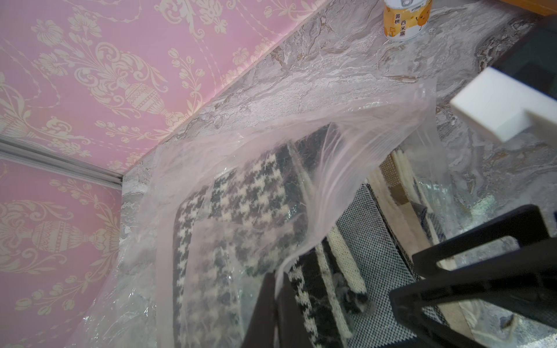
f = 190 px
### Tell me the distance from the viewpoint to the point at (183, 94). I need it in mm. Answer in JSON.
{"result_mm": 576}

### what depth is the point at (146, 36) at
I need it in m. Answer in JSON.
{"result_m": 0.445}

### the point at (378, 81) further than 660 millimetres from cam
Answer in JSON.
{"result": false}

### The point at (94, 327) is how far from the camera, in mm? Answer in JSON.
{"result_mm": 452}

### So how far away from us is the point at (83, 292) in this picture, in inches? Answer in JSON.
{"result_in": 19.4}

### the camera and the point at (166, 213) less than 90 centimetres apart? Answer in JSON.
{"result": true}

